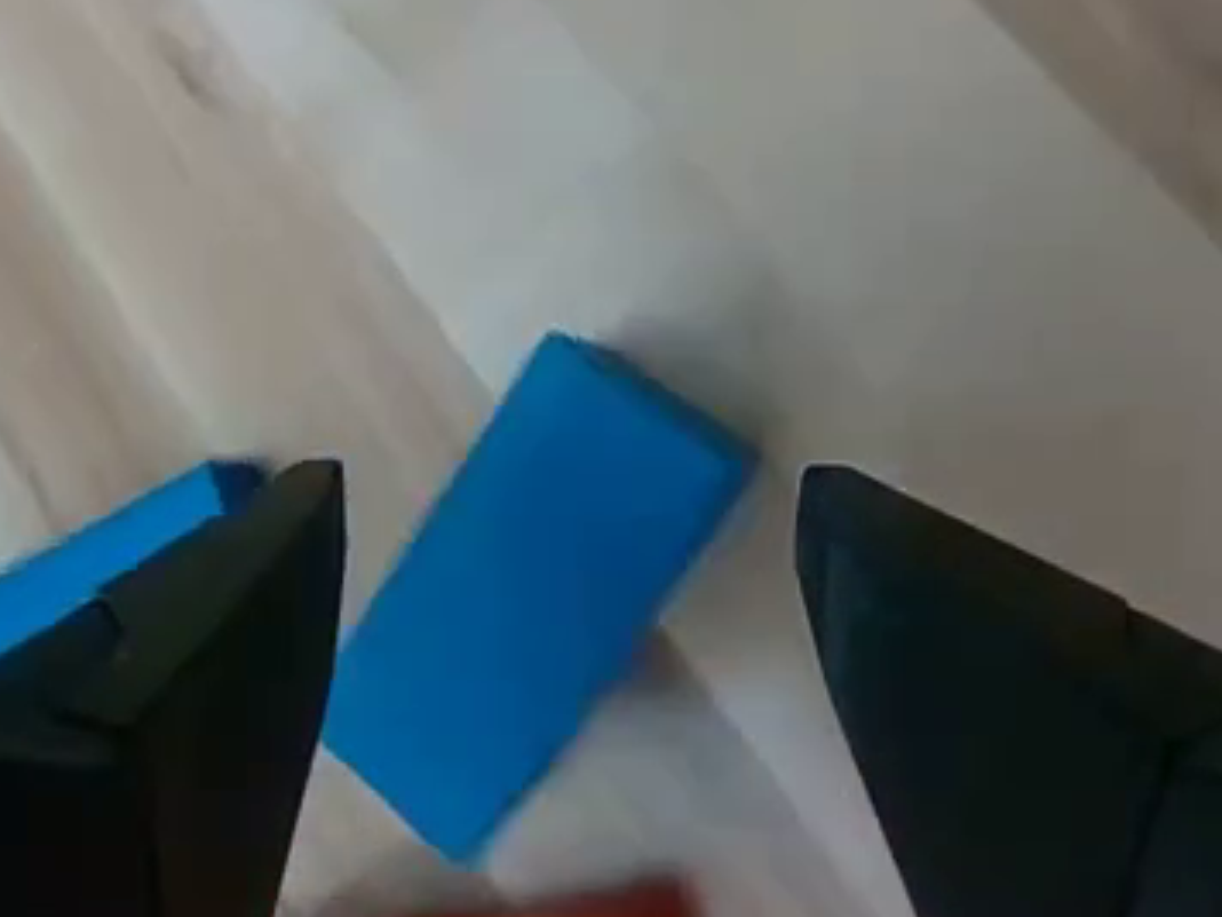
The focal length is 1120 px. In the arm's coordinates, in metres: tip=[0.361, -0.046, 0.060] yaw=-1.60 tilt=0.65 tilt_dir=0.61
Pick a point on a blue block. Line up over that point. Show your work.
Blue block: at (537, 592)
Going straight down, the gripper lands at: (643, 510)
Offset right in the image ~ -0.013 m
Offset up in the image ~ -0.009 m
Image right, in the arm's axes = (cos(yaw), sin(yaw)) = (cos(-1.60), sin(-1.60)) = (-0.029, -1.000)
Image up, in the arm's axes = (-sin(yaw), cos(yaw)) = (1.000, -0.029)
Move = offset right * image right + offset up * image up = -0.013 * (-0.029, -1.000) + (-0.009) * (1.000, -0.029) = (-0.009, 0.013) m
Goal = tip + move = (0.361, -0.046) + (-0.009, 0.013) = (0.352, -0.033) m
Length of the move = sqrt((-0.009)**2 + 0.013**2) = 0.016 m
Already lined up (within 0.02 m)? 0.016 < 0.02, so yes
